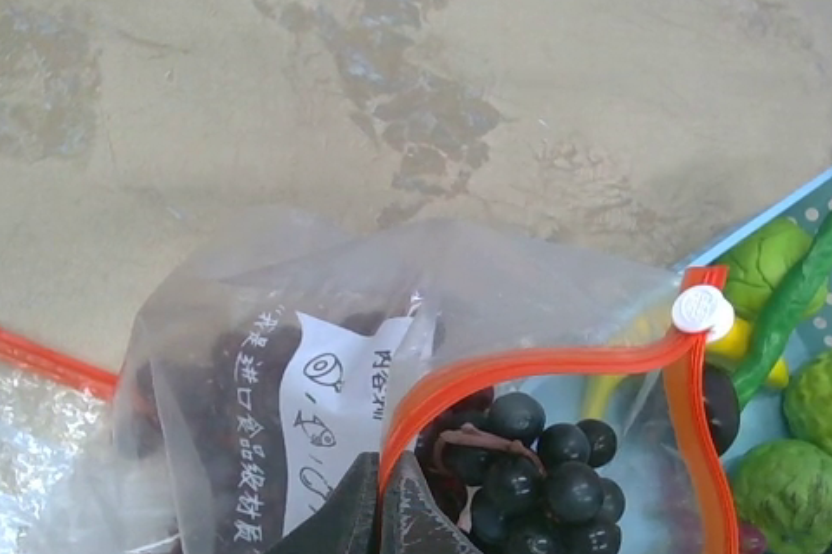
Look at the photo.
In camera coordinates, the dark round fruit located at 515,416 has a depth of 21 centimeters.
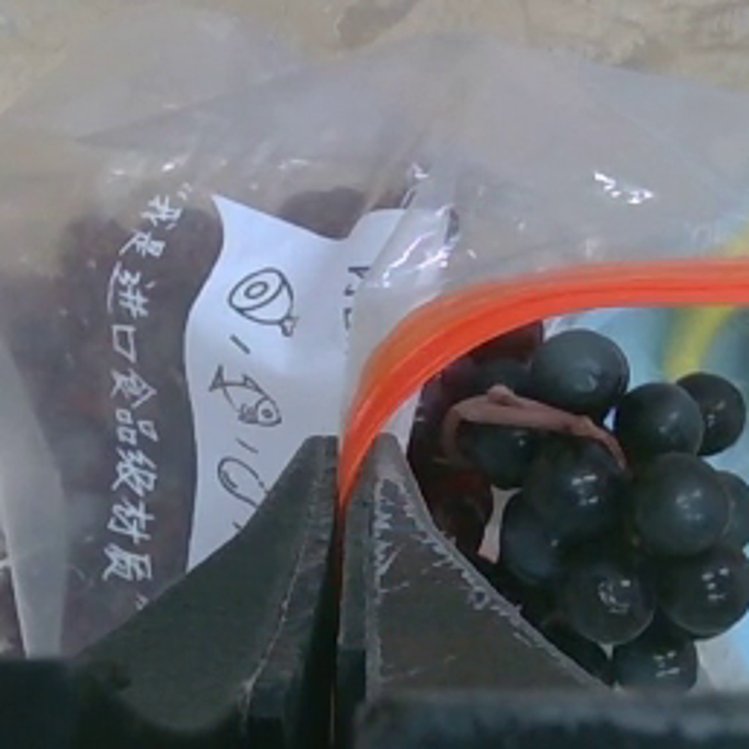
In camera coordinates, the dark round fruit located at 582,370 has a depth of 22 centimeters.
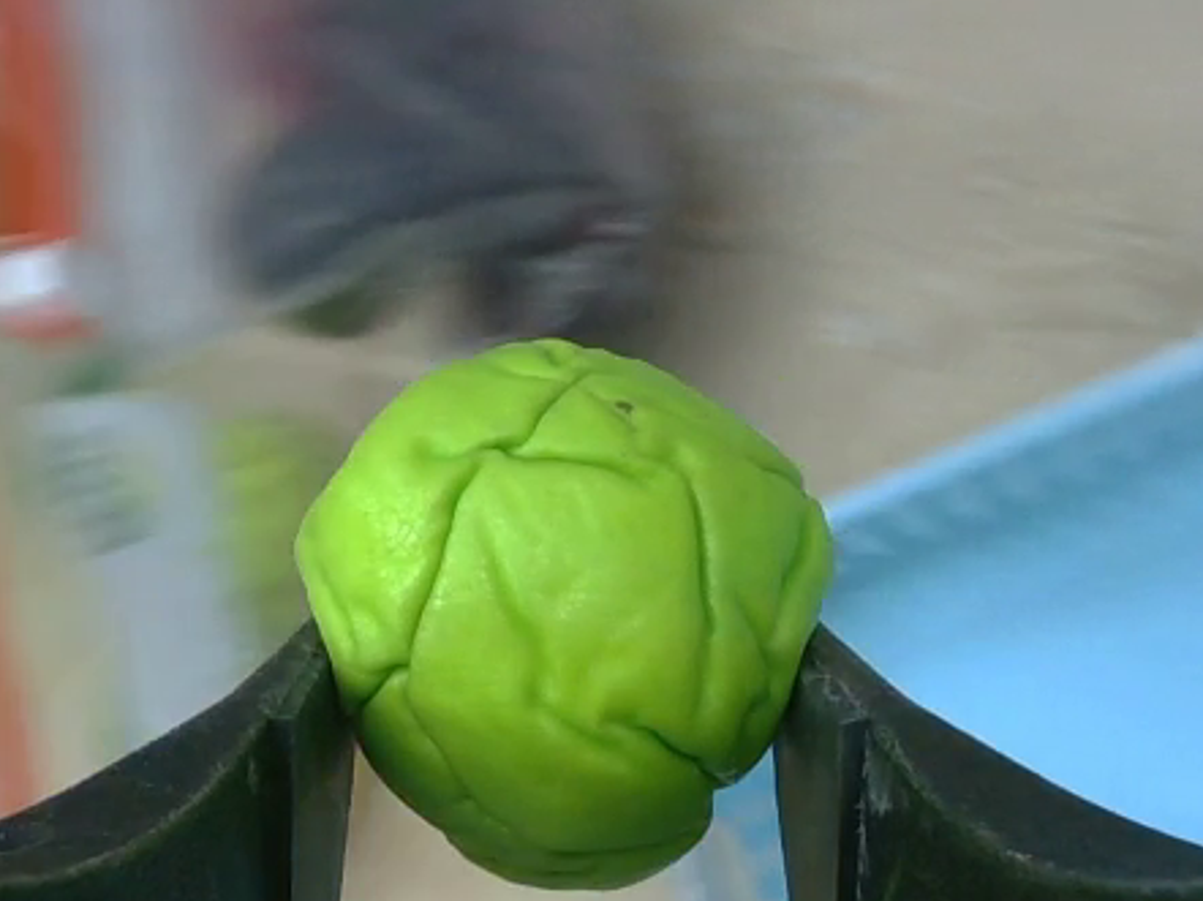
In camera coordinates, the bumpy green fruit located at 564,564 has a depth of 11 centimeters.
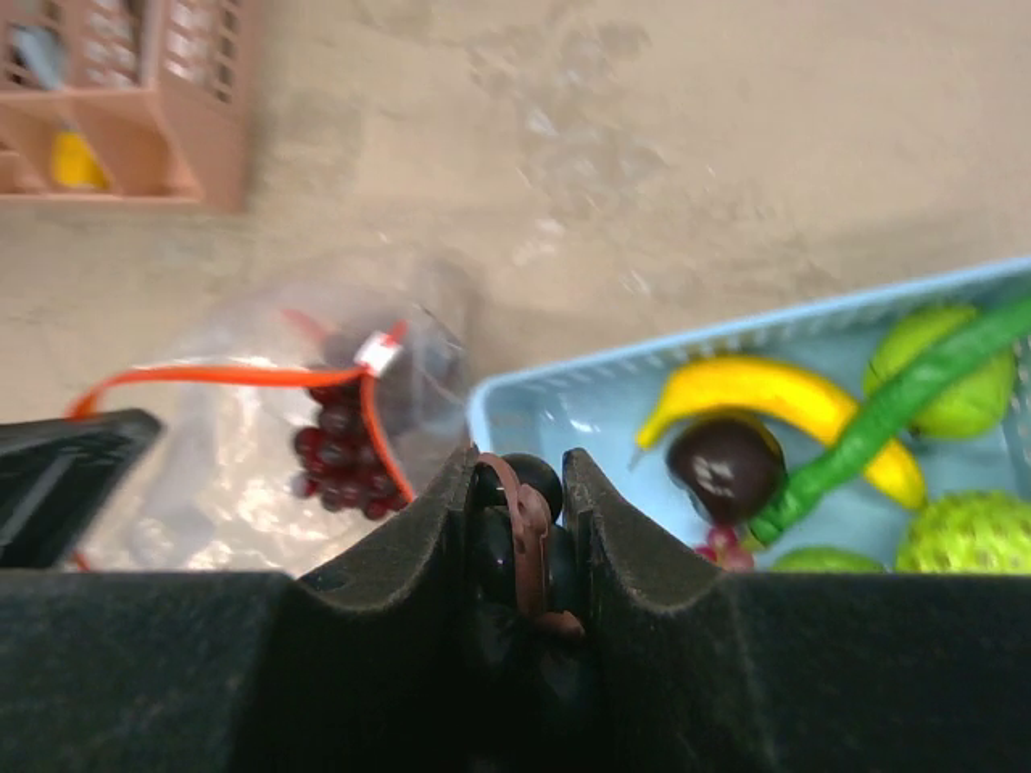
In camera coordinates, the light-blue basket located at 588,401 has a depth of 42 centimeters.
